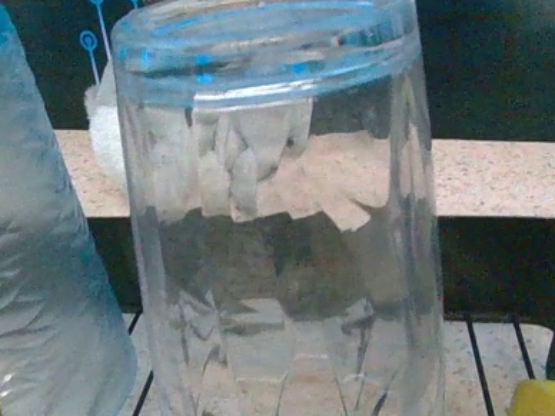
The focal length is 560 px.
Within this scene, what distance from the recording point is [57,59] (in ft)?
1.655

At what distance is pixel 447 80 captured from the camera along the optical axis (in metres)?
0.416

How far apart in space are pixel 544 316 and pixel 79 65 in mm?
427

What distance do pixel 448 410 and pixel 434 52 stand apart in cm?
27.2

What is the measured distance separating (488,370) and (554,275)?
50 millimetres

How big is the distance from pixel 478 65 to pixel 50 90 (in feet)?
1.245

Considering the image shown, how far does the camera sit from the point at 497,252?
251 millimetres

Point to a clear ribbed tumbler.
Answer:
(285, 270)

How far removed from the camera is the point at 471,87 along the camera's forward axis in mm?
413

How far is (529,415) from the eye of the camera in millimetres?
89

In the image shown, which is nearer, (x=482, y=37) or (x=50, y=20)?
(x=482, y=37)

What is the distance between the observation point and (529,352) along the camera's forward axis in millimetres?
244

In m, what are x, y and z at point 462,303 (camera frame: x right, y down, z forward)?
(0.086, 0.045, 0.266)

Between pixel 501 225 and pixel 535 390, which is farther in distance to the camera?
pixel 501 225

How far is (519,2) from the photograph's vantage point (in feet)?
1.240

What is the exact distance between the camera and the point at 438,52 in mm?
408

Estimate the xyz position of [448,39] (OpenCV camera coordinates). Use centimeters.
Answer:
(12.0, -11.9, 40.2)

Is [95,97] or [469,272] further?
[95,97]
